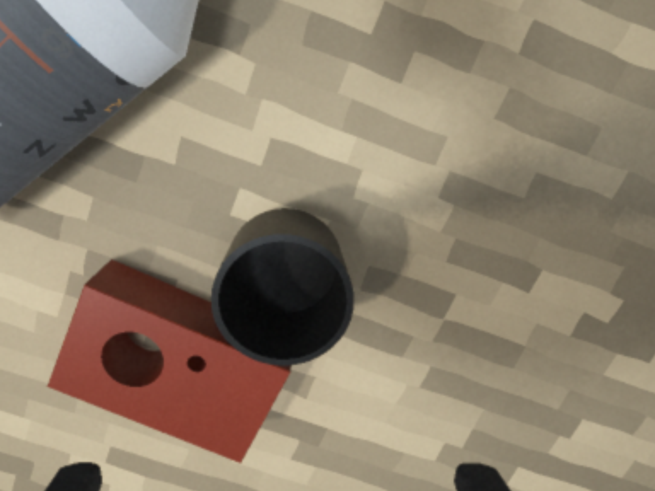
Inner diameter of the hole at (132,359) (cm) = 2.4
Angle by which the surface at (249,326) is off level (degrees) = 89
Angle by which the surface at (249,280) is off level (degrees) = 1
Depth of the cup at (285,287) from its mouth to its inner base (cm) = 3.8
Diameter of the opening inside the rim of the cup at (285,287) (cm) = 4.4
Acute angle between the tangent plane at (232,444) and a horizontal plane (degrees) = 0
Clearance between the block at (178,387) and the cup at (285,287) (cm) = 0.5
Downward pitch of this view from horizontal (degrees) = 72
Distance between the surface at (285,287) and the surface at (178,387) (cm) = 5.8
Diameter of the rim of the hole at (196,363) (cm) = 0.7
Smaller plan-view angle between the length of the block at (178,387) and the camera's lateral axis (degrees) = 27
